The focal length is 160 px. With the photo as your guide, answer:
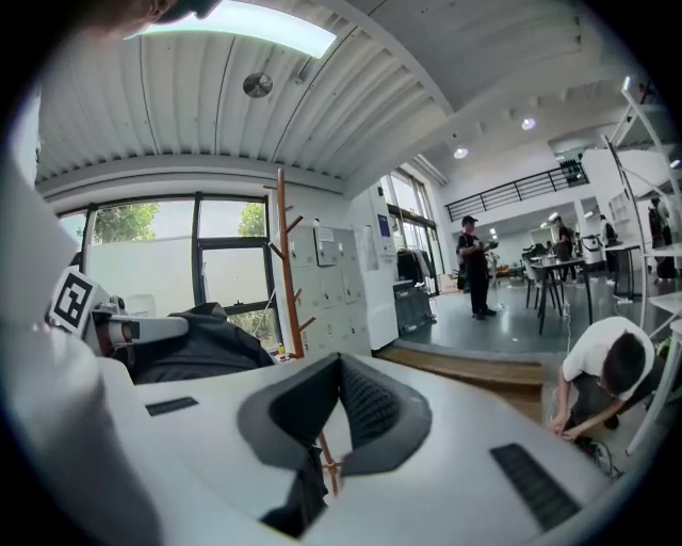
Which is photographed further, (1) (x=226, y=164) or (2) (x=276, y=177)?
(2) (x=276, y=177)

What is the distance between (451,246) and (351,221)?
4776mm

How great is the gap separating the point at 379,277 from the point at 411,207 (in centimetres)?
393.1

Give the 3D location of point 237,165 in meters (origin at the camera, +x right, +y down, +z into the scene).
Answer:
(-1.287, -1.313, 1.531)

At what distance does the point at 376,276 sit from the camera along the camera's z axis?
2.141m

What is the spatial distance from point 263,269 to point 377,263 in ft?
5.364

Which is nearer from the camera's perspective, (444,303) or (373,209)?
(373,209)

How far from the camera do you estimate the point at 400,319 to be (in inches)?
92.47

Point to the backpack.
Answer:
[204,342]

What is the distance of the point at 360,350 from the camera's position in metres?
1.893

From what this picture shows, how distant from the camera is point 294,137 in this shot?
4.864ft

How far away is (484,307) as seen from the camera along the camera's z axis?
6.999 feet

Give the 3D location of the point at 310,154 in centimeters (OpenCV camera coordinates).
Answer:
(-42.4, -157.0, 180.6)

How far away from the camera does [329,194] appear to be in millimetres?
2451

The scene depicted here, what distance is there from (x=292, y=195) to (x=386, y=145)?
1.426m

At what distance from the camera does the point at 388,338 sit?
6.986 ft

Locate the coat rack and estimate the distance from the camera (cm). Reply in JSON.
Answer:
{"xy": [287, 270], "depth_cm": 59.7}

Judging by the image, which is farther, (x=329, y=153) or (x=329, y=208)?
(x=329, y=208)

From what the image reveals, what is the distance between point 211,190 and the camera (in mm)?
1608
